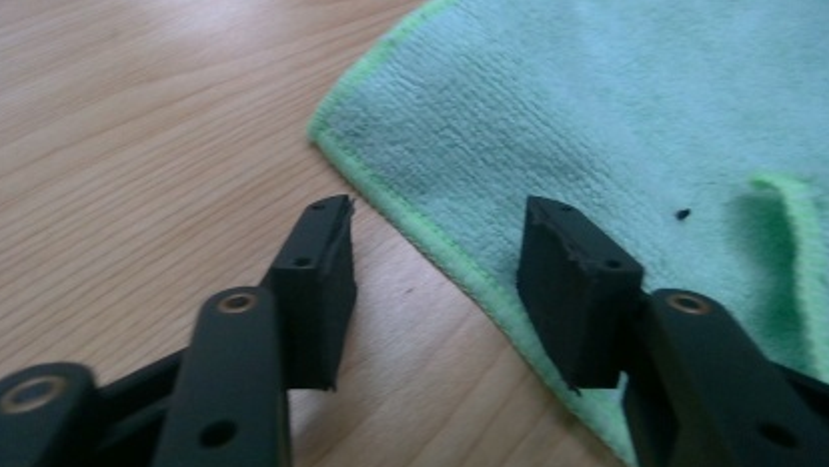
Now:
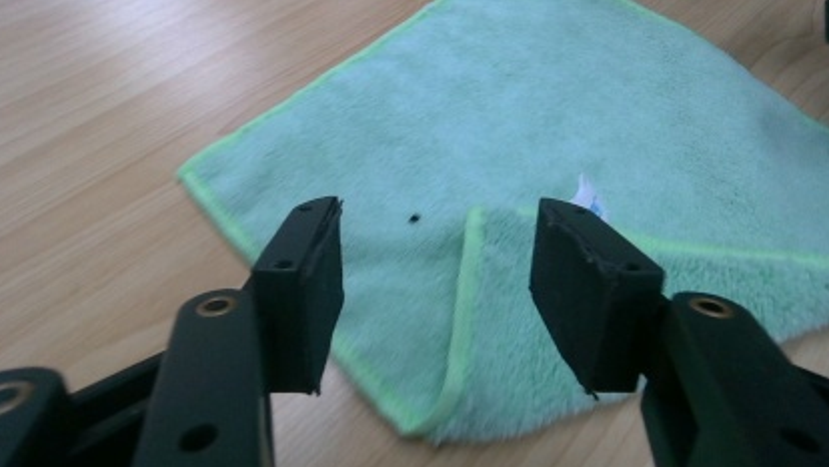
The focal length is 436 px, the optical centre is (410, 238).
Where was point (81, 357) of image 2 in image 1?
[115, 94]
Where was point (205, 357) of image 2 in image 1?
on the gripper
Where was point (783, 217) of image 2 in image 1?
out of view
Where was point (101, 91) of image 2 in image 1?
out of view
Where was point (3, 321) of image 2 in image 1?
[33, 56]
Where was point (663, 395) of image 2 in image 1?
on the gripper
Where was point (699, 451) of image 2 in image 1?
on the gripper
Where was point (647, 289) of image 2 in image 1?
on the gripper
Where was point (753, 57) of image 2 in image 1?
out of view
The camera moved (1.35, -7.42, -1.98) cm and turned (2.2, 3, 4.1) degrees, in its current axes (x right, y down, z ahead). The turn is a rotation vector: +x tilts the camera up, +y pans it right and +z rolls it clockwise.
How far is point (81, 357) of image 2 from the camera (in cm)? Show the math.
In image 1: (115, 94)
Lens distortion: small
Without the rotation = (115, 94) rotated by (-2.2, -3, -4.1) degrees = (75, 130)
Parallax in y = 130 - 357 = -227 px
Pixels from centre = 130 - 238 = -108 px
Depth = (focal length * move down - pixels from centre * move ahead) / parallax = (436 * (-7.42) - (-108) * (-1.98)) / (-227) = (-3235.12 - 213.84) / (-227) = -3448.96 / (-227) = 15.2 cm
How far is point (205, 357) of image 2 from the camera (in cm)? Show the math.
In image 1: it moves with the camera, so can't triangulate
Depth: about 6.2 cm
